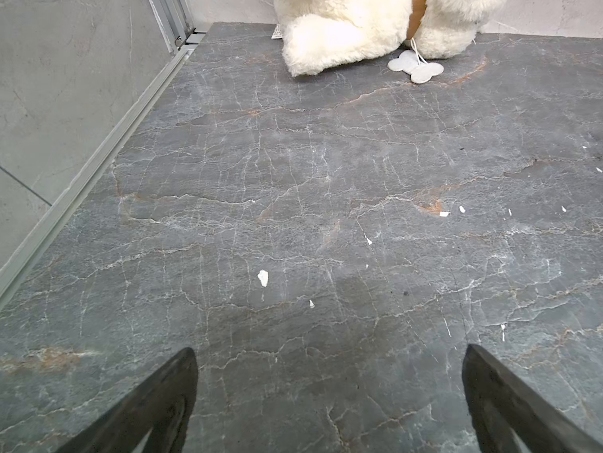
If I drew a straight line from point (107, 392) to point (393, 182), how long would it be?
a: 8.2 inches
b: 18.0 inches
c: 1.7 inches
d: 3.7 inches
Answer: a: 8.2 inches
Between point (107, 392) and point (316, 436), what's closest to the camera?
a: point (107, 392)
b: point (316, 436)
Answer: b: point (316, 436)
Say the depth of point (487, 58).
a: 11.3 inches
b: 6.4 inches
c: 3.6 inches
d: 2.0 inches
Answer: a: 11.3 inches
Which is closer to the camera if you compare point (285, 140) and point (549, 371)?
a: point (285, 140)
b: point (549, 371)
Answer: b: point (549, 371)
